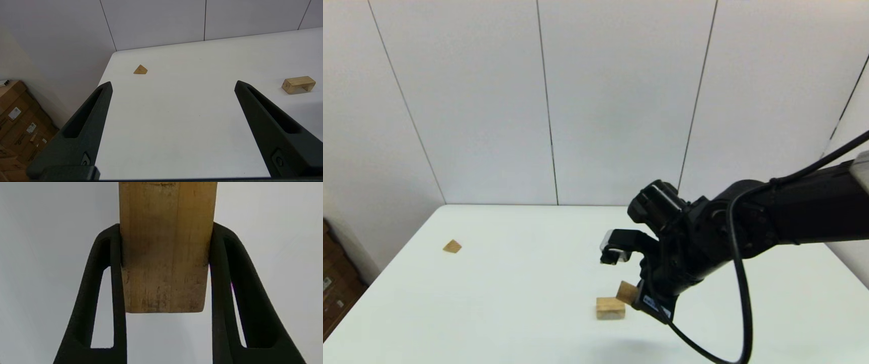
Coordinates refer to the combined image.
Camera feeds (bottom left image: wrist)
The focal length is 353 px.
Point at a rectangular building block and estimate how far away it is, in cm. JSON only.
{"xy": [168, 216], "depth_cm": 11.4}
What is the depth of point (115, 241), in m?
0.116
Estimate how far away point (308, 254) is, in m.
0.272
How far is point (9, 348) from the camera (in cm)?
28.2
